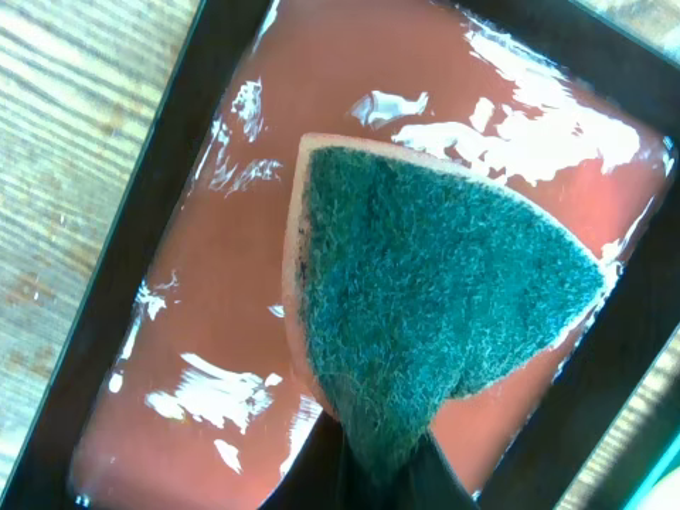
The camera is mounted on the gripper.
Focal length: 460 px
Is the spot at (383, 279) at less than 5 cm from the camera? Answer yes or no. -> No
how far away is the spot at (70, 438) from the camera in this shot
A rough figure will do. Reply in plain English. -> Roughly 19 cm from the viewpoint.
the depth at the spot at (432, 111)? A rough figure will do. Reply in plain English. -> Depth: 17 cm.
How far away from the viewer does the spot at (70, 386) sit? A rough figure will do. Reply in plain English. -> Estimated at 17 cm.
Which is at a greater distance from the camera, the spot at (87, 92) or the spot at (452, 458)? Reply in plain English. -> The spot at (452, 458), by depth.
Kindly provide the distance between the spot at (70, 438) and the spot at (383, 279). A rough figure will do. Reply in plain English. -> My estimate is 18 cm.
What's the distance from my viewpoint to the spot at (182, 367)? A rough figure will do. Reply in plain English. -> Its depth is about 20 cm.
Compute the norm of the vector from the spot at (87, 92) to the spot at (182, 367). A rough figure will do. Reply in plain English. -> They're about 11 cm apart.
